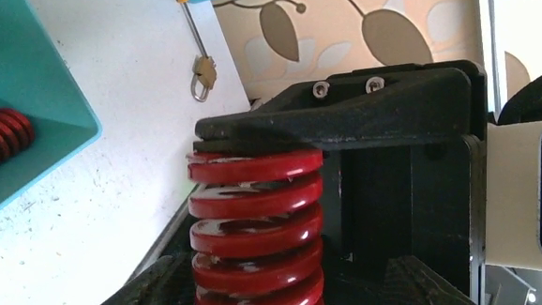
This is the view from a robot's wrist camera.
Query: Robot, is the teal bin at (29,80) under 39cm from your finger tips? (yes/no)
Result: Yes
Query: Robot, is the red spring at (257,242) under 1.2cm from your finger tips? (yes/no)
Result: No
